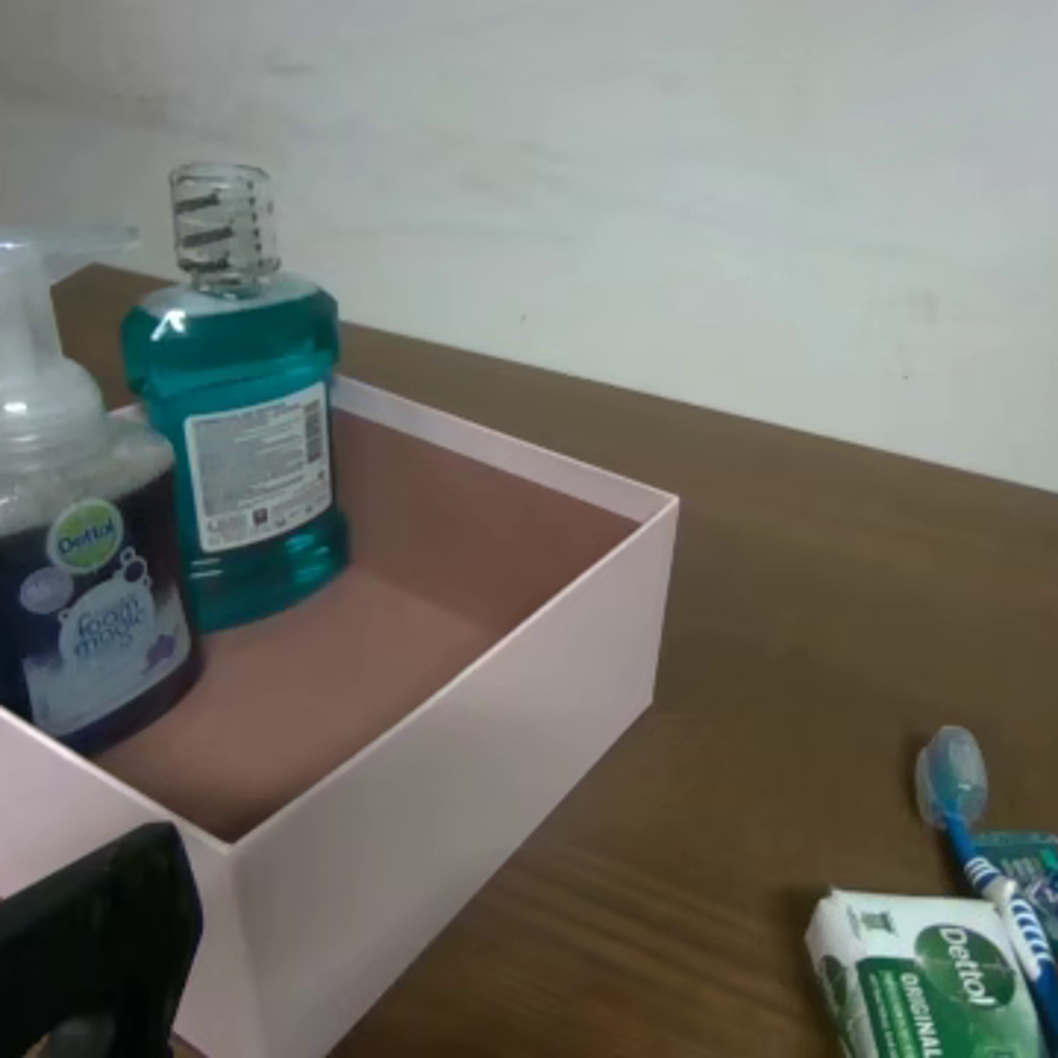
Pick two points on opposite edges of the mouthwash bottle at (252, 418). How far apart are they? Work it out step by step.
Physical span ≈ 17.2 cm
Edges: (183, 166), (302, 596)
Span in pixels = √((302 - 183)² + (596 - 166)²) = 446 px
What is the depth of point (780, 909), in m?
0.297
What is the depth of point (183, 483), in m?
0.337
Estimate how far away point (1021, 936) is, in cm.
26.0
